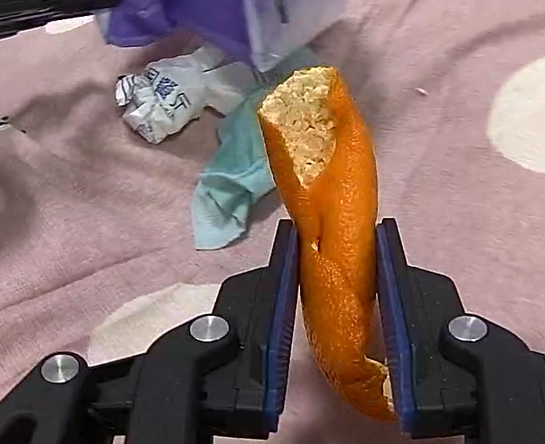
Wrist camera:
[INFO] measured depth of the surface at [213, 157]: 26.5 cm
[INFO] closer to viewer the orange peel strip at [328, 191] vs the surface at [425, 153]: the orange peel strip at [328, 191]
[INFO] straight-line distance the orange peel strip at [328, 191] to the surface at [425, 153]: 10.3 cm
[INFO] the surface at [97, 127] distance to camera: 27.1 cm
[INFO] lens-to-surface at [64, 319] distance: 18.9 cm
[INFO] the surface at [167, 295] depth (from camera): 20.9 cm
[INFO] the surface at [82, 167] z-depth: 25.7 cm
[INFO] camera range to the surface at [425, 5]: 24.0 cm
